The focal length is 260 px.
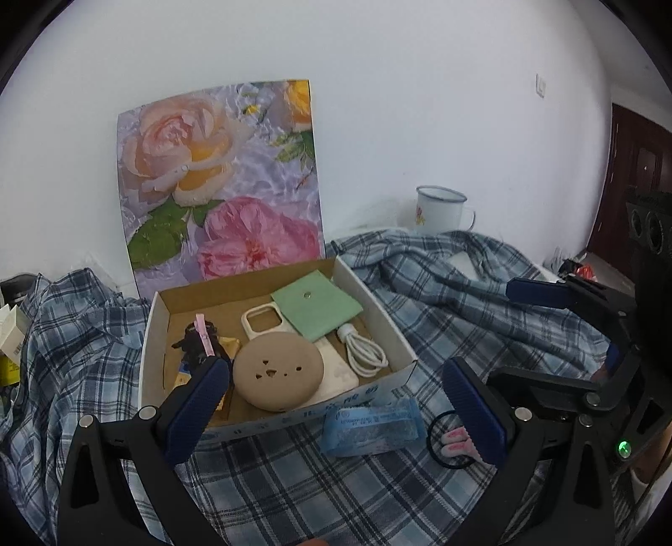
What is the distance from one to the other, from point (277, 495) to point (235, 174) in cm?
36.5

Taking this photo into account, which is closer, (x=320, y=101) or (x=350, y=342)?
(x=350, y=342)

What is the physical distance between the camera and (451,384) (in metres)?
0.10

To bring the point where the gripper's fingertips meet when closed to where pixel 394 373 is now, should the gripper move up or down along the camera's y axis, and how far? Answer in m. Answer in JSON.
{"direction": "down", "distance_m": 0.039}

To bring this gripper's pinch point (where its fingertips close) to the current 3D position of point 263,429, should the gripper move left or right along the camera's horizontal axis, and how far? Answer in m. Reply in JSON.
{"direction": "left", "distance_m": 0.058}

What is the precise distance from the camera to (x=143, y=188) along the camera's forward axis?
0.876 ft

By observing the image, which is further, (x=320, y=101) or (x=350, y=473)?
(x=320, y=101)

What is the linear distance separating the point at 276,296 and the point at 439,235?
317 millimetres

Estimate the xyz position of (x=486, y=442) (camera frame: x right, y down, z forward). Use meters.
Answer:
(0.051, 0.054, 0.064)

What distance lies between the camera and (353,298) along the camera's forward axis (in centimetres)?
28.2

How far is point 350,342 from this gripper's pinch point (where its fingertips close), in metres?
0.13

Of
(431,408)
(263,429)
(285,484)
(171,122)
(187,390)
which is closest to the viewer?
(187,390)

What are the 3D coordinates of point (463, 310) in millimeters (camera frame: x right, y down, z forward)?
(162, 34, 299)

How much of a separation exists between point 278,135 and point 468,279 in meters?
0.33

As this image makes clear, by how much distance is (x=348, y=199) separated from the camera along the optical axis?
1.652ft

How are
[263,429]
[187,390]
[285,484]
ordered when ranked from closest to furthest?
[187,390] → [285,484] → [263,429]

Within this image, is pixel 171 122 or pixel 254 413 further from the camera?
pixel 171 122

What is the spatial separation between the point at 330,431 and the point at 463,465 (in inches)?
4.61

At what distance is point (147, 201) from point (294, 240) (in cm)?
22.8

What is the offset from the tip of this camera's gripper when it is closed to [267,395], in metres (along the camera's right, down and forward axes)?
(-0.055, 0.056, 0.059)

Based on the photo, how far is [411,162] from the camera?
519mm

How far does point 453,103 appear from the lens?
1.551 ft

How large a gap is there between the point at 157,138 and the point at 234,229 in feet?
0.61

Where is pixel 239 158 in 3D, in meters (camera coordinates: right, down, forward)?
(-0.133, -0.172, 0.308)

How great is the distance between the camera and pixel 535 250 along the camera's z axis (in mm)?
1056

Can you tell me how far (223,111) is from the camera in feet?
0.91

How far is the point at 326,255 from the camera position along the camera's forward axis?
0.42 metres
